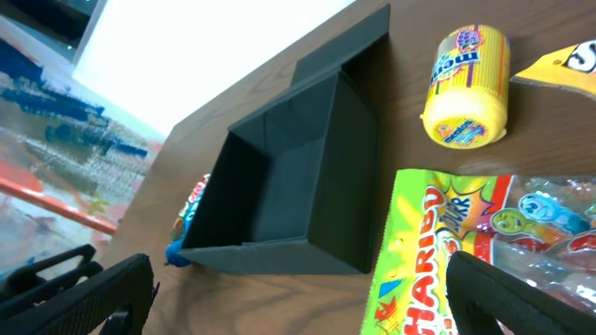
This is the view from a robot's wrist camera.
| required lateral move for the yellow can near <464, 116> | Right. |
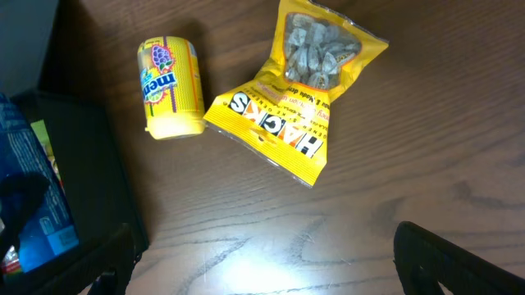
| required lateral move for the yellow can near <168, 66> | Left. |
